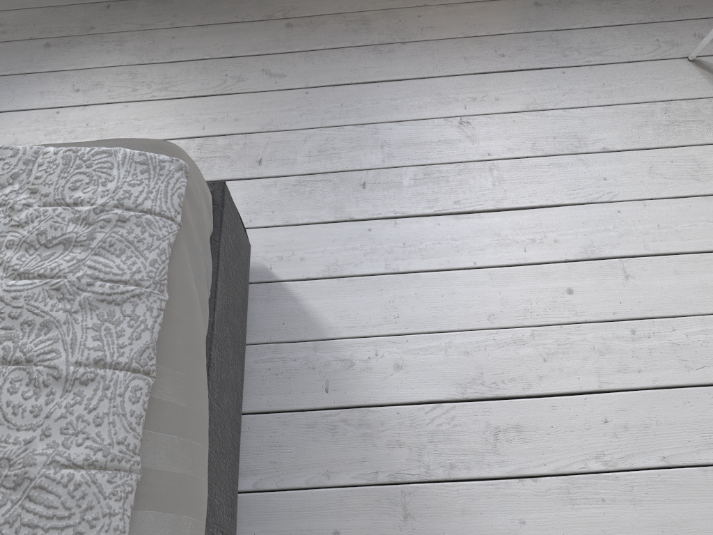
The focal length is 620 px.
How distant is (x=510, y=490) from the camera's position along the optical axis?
1317 mm

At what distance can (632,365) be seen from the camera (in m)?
1.43

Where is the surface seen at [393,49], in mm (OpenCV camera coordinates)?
(122, -707, 2019)

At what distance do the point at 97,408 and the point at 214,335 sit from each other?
1.22 ft

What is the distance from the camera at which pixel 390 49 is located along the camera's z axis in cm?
202

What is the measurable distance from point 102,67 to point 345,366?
1.36 m

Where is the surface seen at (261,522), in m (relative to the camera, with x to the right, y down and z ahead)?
(-0.20, 0.55, 1.31)

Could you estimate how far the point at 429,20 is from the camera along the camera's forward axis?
208 centimetres

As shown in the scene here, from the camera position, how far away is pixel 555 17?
6.72ft

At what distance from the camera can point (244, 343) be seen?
4.79 ft

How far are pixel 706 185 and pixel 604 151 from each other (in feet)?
0.91

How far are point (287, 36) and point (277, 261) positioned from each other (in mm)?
883

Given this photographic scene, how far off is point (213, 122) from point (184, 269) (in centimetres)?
96

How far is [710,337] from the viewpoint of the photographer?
1.45 m

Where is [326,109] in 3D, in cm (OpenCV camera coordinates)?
(-9, -48, 191)

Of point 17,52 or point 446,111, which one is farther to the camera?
point 17,52

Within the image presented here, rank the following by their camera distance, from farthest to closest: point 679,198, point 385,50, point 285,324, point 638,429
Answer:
point 385,50 > point 679,198 > point 285,324 > point 638,429

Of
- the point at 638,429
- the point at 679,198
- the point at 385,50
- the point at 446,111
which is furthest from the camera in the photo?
the point at 385,50

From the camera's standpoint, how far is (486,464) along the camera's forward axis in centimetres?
134

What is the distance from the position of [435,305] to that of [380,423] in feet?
1.07

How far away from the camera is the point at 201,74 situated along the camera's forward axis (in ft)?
6.63
